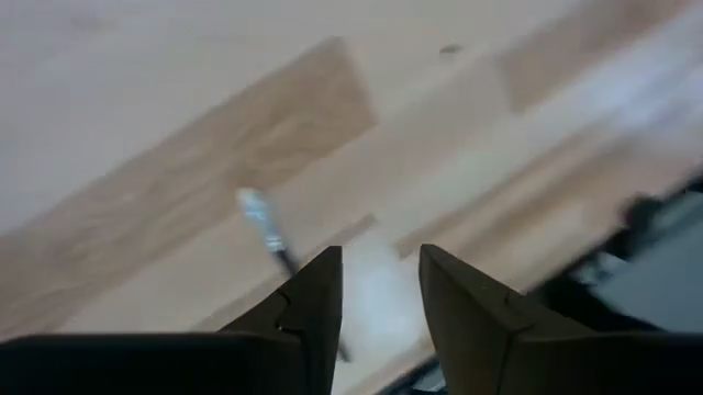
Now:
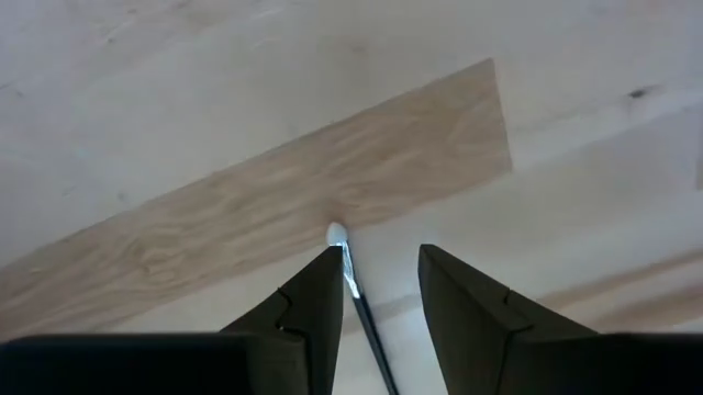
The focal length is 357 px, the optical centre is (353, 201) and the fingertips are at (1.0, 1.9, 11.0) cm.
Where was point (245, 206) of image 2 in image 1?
[161, 186]
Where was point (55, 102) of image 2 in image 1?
out of view
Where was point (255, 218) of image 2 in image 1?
[173, 196]
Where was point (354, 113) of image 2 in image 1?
[240, 91]
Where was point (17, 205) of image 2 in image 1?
out of view
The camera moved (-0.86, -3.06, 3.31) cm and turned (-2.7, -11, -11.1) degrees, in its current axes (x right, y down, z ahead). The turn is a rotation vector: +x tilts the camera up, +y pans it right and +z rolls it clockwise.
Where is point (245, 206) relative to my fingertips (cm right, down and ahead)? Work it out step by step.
Same point in image 1: (161, 186)
Lens distortion: small
Without the rotation = (161, 186) rotated by (2.7, 11, 11.1) degrees = (248, 143)
Disparity in y = 143 - 206 = -63 px
Pixels from centre = 143 - 201 = -58 px
Depth = (focal length · move down - pixels from centre · move ahead) / disparity = (357 · (-3.06) - (-58) · 3.31) / (-63) = (-1092.42 - (-191.98)) / (-63) = -900.44 / (-63) = 14.3 cm
Right of the camera = (x - centre x) · depth / focal length = (245 - 353) · 14.3 / 357 = -4.3 cm
Down from the camera = (y - centre y) · depth / focal length = (206 - 201) · 14.3 / 357 = 0.2 cm
Offset = (right, down, depth) - fingertips = (-4.3, 0.2, 14.3) - (1.0, 1.9, 11.0) = (-5.3, -1.7, 3.3) cm
Between the fingers? no
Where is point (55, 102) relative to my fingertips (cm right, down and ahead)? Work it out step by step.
Same point in image 1: out of view, so can't triangulate
Depth by eye ≈ 11.6 cm
Right of the camera = (x - centre x) · depth / focal length = (55 - 353) · 11.6 / 357 = -9.7 cm
Down from the camera = (y - centre y) · depth / focal length = (102 - 201) · 11.6 / 357 = -3.2 cm
Offset = (right, down, depth) - fingertips = (-9.7, -3.2, 11.6) - (1.0, 1.9, 11.0) = (-10.7, -5.1, 0.6) cm
Between the fingers? no
